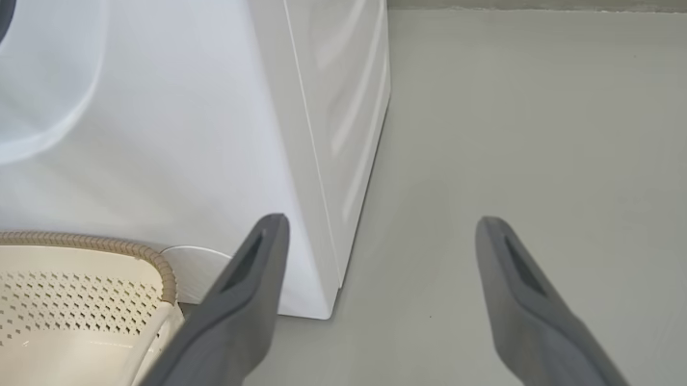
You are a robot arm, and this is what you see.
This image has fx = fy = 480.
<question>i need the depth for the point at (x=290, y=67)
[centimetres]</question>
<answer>29.6 centimetres</answer>
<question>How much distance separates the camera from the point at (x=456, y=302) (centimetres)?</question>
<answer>46.6 centimetres</answer>
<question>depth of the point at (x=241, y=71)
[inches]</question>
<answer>10.1 inches</answer>
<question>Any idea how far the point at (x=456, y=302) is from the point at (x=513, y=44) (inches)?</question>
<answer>19.2 inches</answer>
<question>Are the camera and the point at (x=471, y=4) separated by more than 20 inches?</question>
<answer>yes</answer>
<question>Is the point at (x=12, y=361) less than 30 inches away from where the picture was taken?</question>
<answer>yes</answer>
